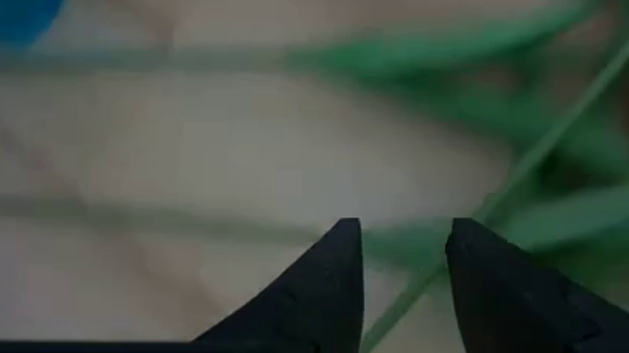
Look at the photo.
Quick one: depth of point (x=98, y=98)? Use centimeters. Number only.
22.5
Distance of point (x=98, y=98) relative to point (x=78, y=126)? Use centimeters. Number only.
1.5
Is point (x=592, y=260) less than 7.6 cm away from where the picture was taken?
no
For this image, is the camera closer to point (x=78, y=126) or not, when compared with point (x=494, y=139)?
no
